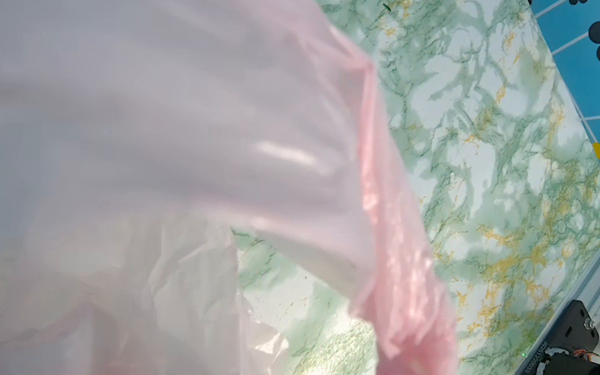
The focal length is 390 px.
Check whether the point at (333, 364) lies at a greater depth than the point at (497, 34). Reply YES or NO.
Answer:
NO.
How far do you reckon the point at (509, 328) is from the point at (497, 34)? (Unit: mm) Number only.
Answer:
330
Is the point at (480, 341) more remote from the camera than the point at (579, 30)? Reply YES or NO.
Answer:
NO.
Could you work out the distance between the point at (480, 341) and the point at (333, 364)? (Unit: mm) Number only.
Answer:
177
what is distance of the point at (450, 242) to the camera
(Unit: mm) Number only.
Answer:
396
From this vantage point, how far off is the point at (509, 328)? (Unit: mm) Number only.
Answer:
412
